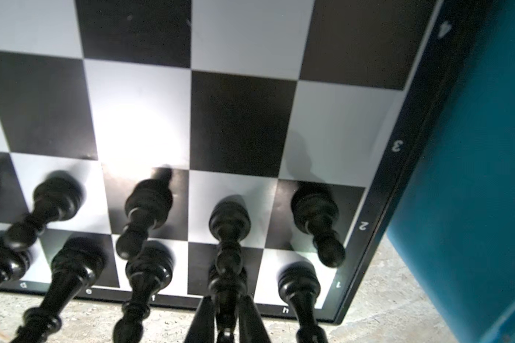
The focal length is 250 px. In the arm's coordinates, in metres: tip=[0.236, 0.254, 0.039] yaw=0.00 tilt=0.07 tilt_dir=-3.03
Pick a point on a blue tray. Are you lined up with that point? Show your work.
Blue tray: pixel (493, 179)
Going straight down, the gripper lands at: (224, 277)
Gap right in the image ≈ 0.074 m
Gap up in the image ≈ 0.054 m
Image right, in the arm's axes = (cos(yaw), sin(yaw)) = (cos(0.00), sin(0.00)) = (1.000, 0.000)
Image up, in the arm's axes = (-sin(yaw), cos(yaw)) = (0.000, 1.000)
Move = gap right · image right + gap up · image up = 0.074 · (1.000, 0.000) + 0.054 · (0.000, 1.000) = (0.074, 0.054) m
New position = tip + move = (0.236, 0.254) + (0.074, 0.054) = (0.310, 0.308) m
Distance to move = √(0.074² + 0.054²) = 0.092 m
Lined up (within 0.02 m)? 0.092 ≥ 0.02, so no
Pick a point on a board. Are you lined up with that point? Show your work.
Board: pixel (137, 103)
Going straight down, the gripper lands at: (224, 277)
Gap right in the image ≈ -0.027 m
Gap up in the image ≈ 0.069 m
Image right, in the arm's axes = (cos(yaw), sin(yaw)) = (cos(0.00), sin(0.00)) = (1.000, 0.000)
Image up, in the arm's axes = (-sin(yaw), cos(yaw)) = (0.000, 1.000)
Move = gap right · image right + gap up · image up = -0.027 · (1.000, 0.000) + 0.069 · (0.000, 1.000) = (-0.027, 0.069) m
New position = tip + move = (0.236, 0.254) + (-0.027, 0.069) = (0.209, 0.323) m
Distance to move = √((-0.027)² + 0.069²) = 0.074 m
Lined up (within 0.02 m)? 0.074 ≥ 0.02, so no
